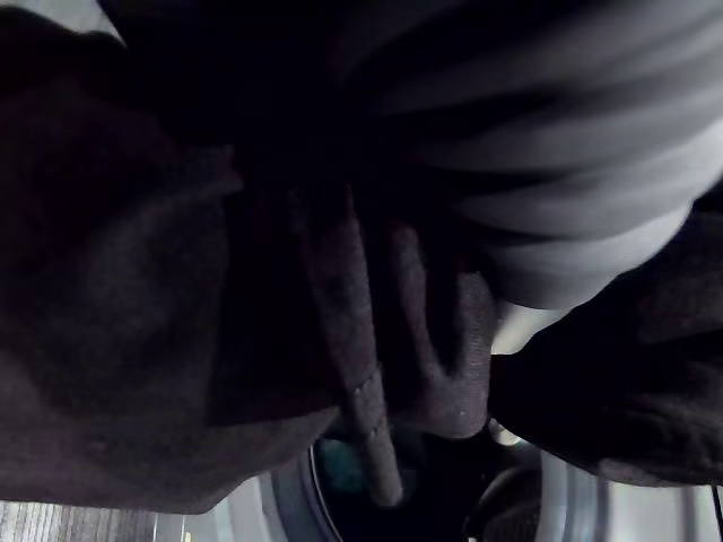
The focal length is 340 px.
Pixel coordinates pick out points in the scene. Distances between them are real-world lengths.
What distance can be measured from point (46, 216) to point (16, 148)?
0.014m

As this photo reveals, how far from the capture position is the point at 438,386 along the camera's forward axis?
62 millimetres

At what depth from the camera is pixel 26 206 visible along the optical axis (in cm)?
6.8

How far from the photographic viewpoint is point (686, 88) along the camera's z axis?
1.82 inches

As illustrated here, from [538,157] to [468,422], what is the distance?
0.048 metres

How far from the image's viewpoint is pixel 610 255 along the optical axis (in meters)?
0.065

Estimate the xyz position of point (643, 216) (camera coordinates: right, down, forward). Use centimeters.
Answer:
(4.8, -1.2, 6.0)

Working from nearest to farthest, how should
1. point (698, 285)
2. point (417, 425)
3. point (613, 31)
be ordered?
point (613, 31), point (417, 425), point (698, 285)

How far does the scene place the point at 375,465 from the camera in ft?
0.236

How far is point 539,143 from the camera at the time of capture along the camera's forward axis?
0.054m

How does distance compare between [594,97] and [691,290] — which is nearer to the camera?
[594,97]

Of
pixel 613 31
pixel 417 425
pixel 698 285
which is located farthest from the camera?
pixel 698 285

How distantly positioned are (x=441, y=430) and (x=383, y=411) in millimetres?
12

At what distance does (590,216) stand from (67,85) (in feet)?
0.357

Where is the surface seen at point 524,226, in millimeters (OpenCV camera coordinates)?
(29, -10, 64)

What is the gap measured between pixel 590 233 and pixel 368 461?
0.198 ft

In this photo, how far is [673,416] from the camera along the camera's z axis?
0.270ft

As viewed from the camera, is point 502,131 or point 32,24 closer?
point 502,131

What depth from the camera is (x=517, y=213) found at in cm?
6.2

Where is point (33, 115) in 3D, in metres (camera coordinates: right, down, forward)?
(-0.069, -0.034, 0.069)

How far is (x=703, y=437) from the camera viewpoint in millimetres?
78

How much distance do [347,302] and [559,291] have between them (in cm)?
4.6
